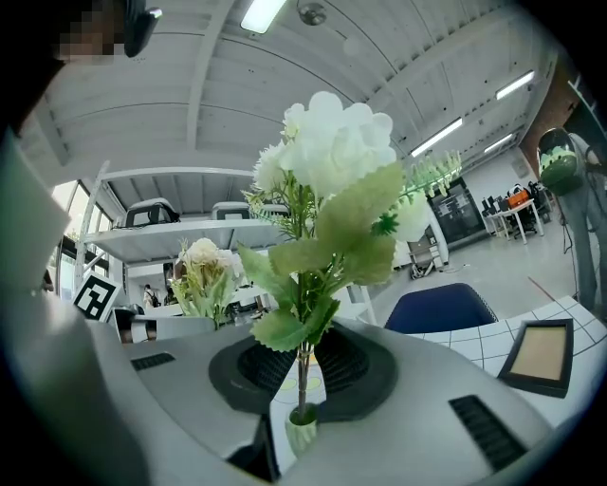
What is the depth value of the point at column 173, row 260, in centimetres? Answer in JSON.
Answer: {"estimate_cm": 97.7}
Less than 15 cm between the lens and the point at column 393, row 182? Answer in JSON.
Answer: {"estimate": true}
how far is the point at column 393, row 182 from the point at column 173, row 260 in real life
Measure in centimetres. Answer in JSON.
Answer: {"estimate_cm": 152.3}
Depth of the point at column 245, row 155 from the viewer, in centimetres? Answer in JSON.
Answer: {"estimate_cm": 174.1}
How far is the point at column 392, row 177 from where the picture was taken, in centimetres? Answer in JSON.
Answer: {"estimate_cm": 6.3}
